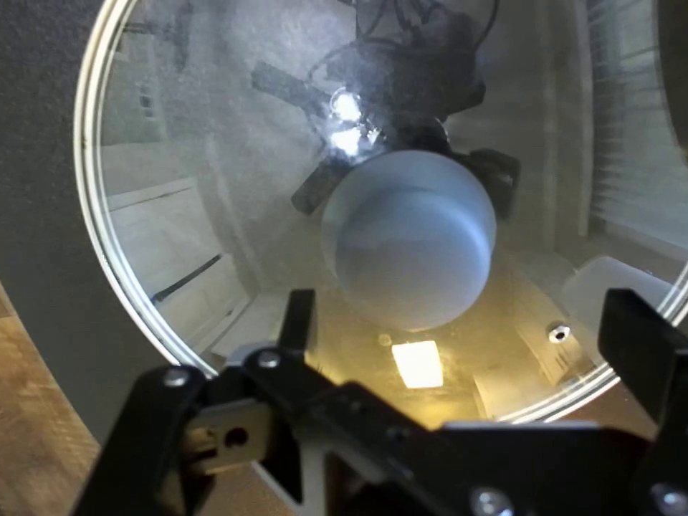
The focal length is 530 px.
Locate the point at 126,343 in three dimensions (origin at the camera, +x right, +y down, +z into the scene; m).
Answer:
(-0.109, 0.043, 0.269)

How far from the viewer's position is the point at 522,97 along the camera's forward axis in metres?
0.199

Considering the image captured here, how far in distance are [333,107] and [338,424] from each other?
148 millimetres

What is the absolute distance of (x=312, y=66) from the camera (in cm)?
20.1

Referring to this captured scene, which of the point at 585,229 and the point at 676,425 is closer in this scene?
the point at 676,425

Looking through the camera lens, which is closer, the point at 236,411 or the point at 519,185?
the point at 236,411

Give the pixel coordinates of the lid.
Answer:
[413,216]

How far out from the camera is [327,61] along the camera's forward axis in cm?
19.9

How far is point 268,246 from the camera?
0.239 meters

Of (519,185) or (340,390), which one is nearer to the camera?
(340,390)

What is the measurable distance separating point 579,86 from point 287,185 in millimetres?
121

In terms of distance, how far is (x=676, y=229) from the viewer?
0.212 m

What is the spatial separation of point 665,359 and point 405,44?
0.446 feet

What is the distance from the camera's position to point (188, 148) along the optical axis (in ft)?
0.722

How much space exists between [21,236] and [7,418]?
1409 millimetres

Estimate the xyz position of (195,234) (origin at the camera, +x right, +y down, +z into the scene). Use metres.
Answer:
(-0.067, -0.010, 0.238)

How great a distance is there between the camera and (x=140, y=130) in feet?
0.710

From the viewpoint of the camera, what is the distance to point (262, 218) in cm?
23.3
